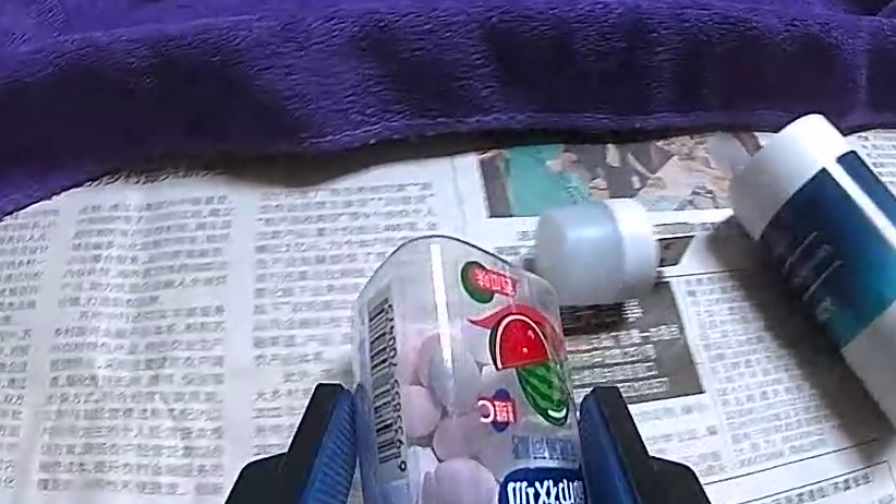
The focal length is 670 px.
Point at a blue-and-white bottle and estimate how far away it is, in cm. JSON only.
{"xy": [860, 273], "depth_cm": 13.1}
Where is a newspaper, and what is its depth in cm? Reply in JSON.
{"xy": [43, 306], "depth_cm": 13.5}
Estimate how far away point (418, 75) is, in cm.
15.7
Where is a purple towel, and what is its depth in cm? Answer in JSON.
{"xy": [391, 22], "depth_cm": 14.9}
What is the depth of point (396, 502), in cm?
9.1
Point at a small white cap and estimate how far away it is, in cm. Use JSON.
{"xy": [595, 249], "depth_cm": 13.8}
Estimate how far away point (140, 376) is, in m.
0.130
